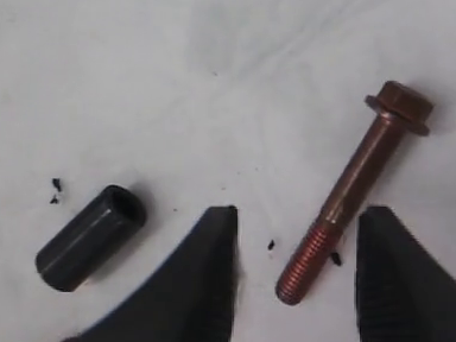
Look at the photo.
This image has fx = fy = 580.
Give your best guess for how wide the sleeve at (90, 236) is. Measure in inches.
0.6 inches
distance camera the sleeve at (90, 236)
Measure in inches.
7.1 inches
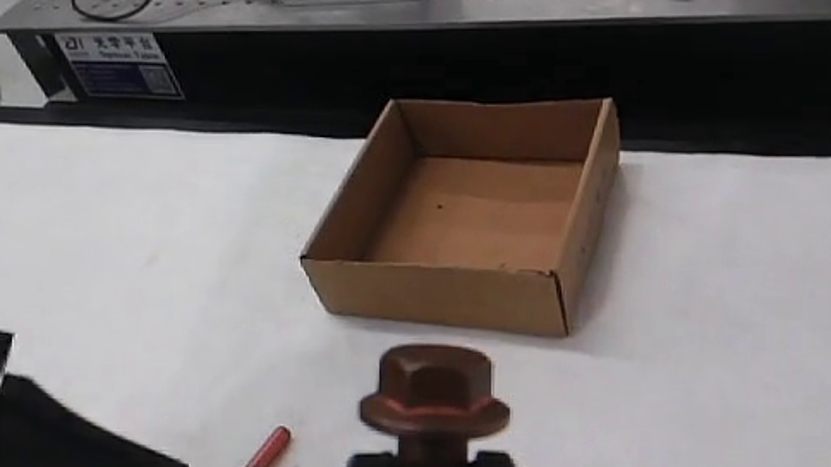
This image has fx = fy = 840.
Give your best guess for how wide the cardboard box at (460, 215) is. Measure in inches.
6.1 inches
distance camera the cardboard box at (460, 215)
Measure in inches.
20.5 inches
